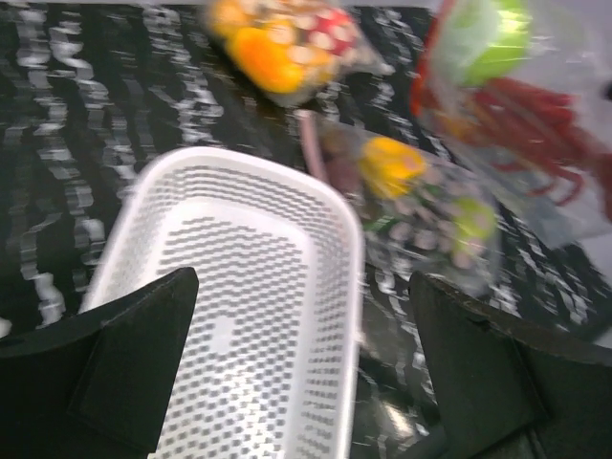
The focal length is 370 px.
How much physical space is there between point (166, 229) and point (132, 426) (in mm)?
356

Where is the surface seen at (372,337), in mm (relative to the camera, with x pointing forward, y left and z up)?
(473, -83, -132)

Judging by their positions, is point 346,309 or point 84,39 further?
point 84,39

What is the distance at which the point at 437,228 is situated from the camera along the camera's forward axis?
50.0cm

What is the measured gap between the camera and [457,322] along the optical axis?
101 millimetres

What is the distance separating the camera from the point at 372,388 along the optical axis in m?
0.447

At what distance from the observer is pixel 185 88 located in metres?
0.520

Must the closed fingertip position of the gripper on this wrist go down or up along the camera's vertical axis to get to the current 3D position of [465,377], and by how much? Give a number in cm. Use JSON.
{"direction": "down", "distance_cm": 1.8}

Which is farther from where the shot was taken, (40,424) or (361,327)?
(361,327)

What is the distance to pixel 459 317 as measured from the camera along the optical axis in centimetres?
10.0

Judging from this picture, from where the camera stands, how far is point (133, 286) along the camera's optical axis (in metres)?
0.394

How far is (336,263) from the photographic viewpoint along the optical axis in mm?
432

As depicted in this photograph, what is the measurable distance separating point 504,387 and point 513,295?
581 mm

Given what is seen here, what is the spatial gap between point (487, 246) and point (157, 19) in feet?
1.940

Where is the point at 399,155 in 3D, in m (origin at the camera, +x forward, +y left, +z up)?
(0.511, -0.126, 0.107)

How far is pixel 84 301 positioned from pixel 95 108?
0.802 ft

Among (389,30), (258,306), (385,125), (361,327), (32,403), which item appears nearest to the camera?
(32,403)

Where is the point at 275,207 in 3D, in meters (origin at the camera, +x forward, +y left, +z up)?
(0.465, 0.039, 0.031)

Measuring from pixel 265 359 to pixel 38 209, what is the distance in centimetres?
29.4

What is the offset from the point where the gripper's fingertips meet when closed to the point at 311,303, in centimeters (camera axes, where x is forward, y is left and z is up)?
(30.6, -0.7, -6.7)

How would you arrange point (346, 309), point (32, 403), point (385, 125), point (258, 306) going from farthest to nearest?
point (385, 125) → point (258, 306) → point (346, 309) → point (32, 403)

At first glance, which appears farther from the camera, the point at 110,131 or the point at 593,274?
the point at 593,274

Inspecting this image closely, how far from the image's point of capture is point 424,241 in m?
0.494

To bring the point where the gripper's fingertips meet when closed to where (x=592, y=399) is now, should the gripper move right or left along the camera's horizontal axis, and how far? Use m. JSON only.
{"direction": "right", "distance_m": 0.043}

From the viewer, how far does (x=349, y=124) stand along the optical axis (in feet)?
1.922

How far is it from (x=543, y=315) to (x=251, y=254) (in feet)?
1.568

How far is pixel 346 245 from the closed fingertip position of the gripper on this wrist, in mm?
274
